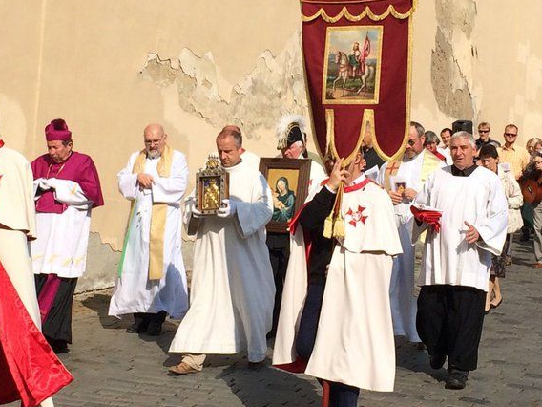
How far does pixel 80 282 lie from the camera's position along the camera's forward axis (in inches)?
449

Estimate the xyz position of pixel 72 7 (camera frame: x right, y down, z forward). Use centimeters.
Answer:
(-195, -193, 1117)

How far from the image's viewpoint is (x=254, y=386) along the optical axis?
8.04 m

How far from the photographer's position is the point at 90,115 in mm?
11555

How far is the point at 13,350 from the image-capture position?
19.1ft

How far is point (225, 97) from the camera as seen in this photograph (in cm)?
1387

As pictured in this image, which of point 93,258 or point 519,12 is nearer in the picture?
point 93,258

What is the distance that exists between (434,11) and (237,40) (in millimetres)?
6573

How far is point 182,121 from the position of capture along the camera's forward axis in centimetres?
1306

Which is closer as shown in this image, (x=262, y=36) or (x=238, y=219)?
(x=238, y=219)

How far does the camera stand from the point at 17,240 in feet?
19.5

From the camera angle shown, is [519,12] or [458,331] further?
[519,12]

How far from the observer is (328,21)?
301 inches

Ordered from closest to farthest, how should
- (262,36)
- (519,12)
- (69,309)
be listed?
1. (69,309)
2. (262,36)
3. (519,12)

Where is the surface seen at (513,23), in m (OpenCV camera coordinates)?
(4.83, -3.58, 22.86)

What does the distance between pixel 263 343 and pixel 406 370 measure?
1.12 metres

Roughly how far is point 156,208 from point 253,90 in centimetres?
470

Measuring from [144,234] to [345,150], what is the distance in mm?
3291

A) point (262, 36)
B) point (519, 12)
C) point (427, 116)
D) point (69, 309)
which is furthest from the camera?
point (519, 12)

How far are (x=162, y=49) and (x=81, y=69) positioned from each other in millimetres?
1475

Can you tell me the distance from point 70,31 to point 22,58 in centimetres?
75

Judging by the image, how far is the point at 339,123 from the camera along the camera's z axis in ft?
24.8

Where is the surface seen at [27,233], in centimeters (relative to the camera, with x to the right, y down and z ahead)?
(-128, 16, 597)
